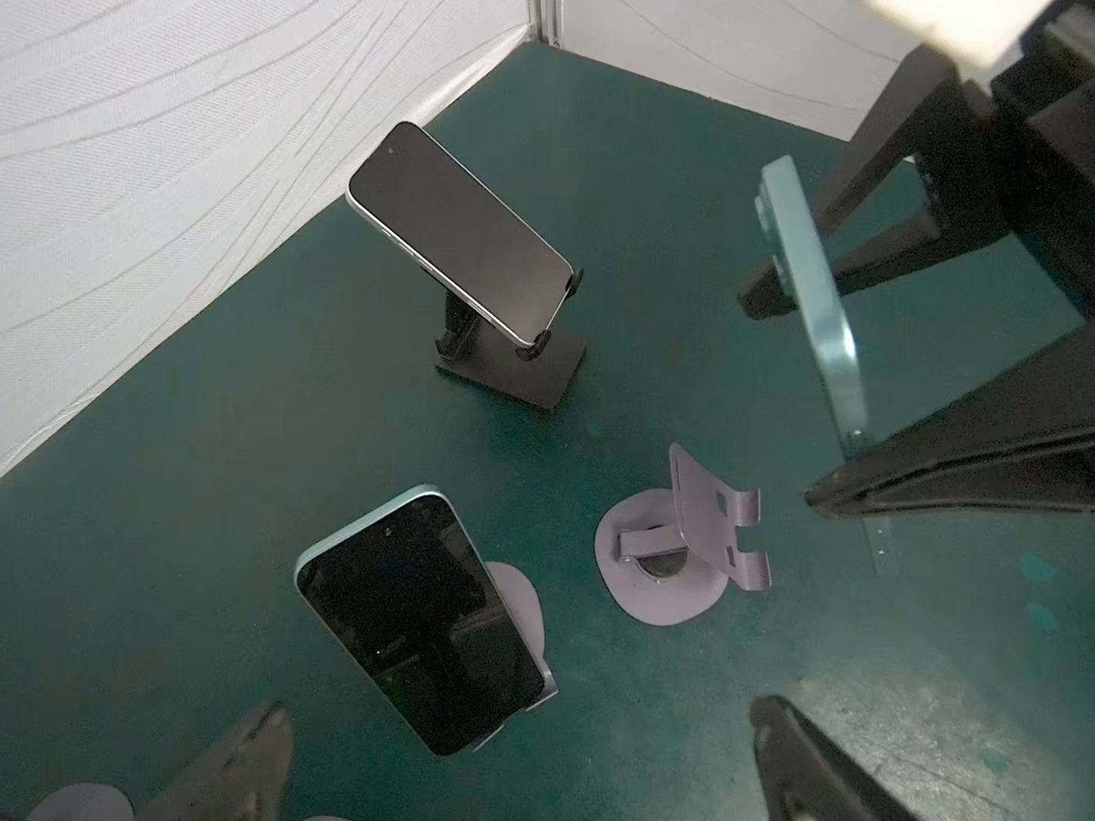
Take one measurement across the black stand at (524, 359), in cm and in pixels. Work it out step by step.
Actual size: about 10.8 cm
Endpoints: (445, 330), (571, 377)
Size in the image = sqrt((571 - 445)^2 + (377 - 330)^2) = 134 px
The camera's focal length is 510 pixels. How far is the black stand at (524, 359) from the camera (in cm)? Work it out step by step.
Depth = focal length * actual size / size in the image = 510 * 10.8 / 134 = 41.1 cm
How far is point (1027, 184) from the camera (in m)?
0.142
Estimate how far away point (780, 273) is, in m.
0.131
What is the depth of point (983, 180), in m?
0.144
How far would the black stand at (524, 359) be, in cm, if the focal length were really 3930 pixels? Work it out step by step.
Depth = focal length * actual size / size in the image = 3930 * 10.8 / 134 = 316.7 cm
